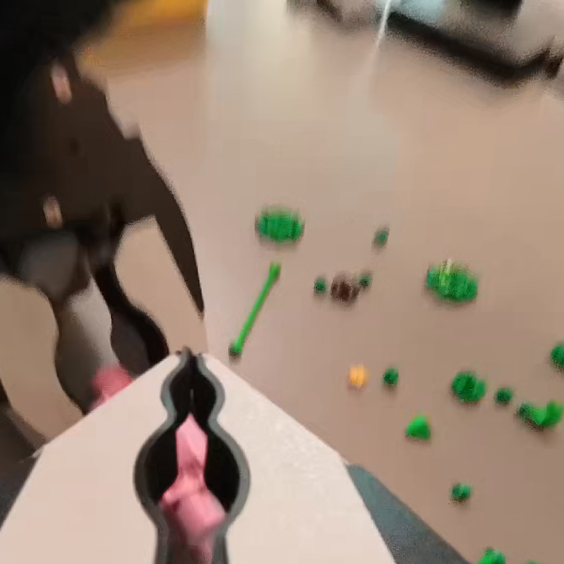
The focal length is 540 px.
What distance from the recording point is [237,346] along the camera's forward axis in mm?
270

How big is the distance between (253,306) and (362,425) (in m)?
0.086

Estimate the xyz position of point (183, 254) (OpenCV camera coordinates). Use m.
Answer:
(-0.039, -0.009, 0.210)

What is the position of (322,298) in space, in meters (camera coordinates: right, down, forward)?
(0.020, 0.013, 0.313)

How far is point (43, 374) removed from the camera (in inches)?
6.66

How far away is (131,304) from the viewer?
0.636 feet

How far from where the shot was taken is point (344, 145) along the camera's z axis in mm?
430

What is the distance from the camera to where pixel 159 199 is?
8.20 inches

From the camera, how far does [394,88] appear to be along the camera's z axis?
49.9cm

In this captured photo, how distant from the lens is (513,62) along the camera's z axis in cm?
51.3

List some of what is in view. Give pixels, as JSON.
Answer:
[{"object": "pink assembly", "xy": [193, 487]}]

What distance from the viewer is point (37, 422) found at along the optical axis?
165 mm
